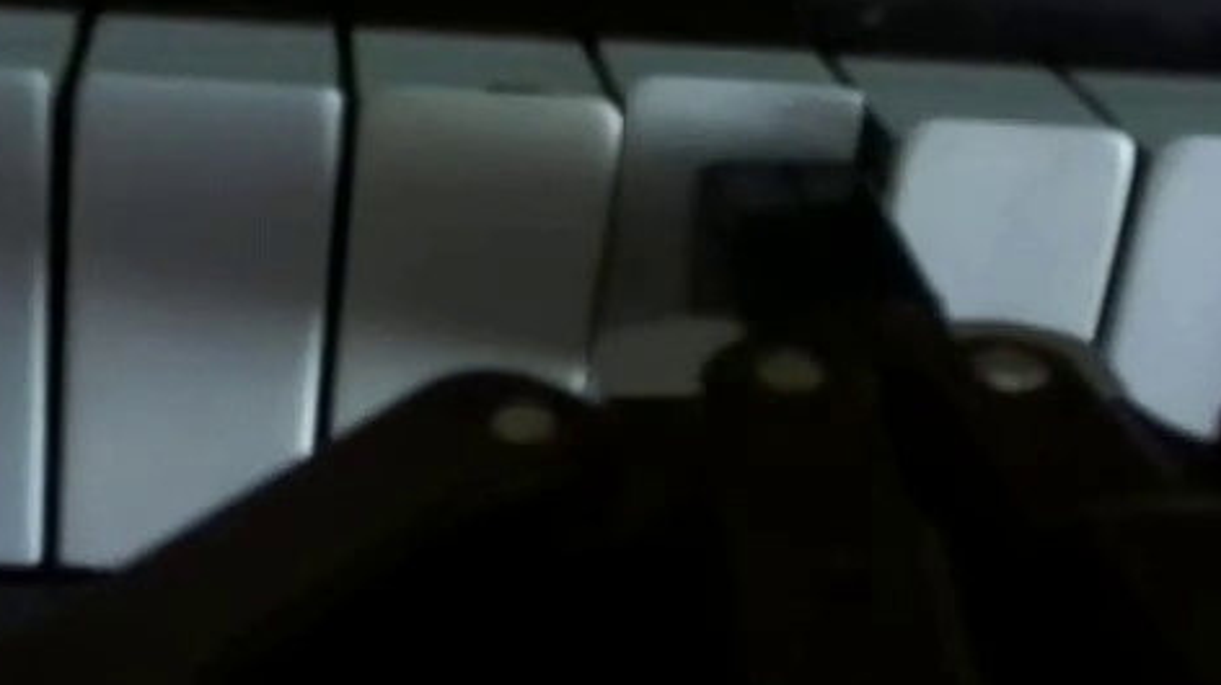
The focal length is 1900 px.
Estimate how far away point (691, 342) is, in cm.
16.7
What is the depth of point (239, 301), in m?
0.160
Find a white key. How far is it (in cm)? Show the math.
Pixel: (203, 102)
Opposite edges: (67, 288), (326, 303)
Apparent size = sqrt((326 - 67)^2 + (303 - 288)^2) = 259 px
Actual size ≈ 2.2 cm
Depth = focal length * actual size / apparent size = 1900 * 2.2 / 259 = 16.1 cm
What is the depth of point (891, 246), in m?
0.150
